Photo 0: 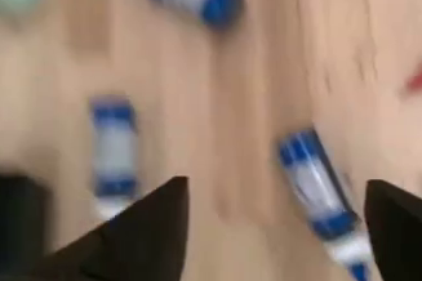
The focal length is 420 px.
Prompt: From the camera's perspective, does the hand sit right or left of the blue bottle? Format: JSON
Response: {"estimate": "left"}

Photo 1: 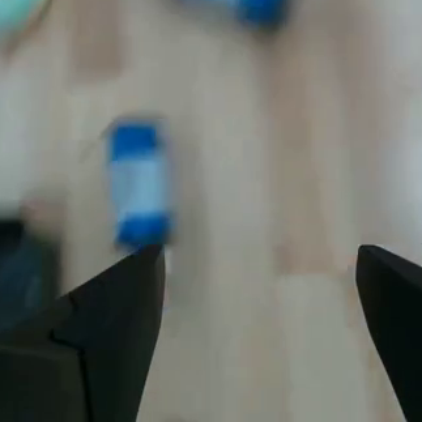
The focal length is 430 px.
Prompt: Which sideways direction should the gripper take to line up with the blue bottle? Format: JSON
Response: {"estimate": "left"}

